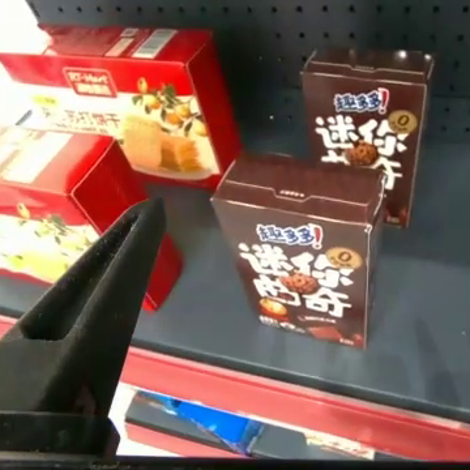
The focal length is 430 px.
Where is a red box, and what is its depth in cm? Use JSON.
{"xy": [124, 84], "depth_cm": 36.1}
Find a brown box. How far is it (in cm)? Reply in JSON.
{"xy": [299, 208], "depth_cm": 22.3}
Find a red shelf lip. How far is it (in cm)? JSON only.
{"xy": [411, 435], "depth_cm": 30.4}
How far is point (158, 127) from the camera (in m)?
0.389
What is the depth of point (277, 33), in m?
0.421
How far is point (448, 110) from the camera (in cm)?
44.6
